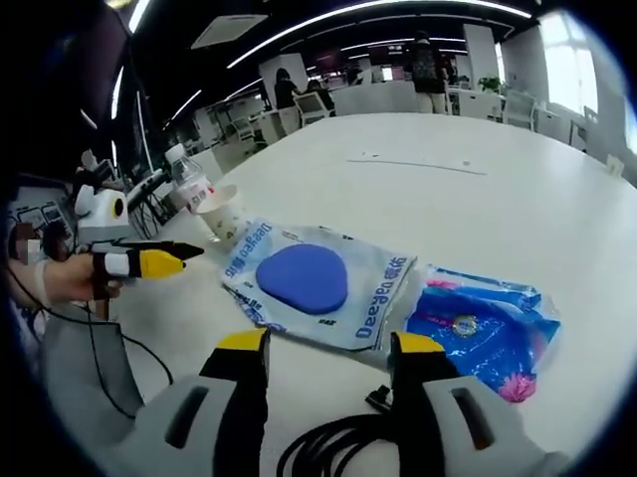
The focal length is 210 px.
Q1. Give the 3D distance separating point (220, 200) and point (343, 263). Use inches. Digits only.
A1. 8.2

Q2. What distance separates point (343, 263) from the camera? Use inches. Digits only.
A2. 8.2

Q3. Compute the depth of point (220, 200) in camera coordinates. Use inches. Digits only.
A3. 11.0

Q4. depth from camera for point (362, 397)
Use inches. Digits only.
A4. 4.8

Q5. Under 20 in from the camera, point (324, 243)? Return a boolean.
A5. True

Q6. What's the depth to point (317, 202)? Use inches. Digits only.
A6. 13.0

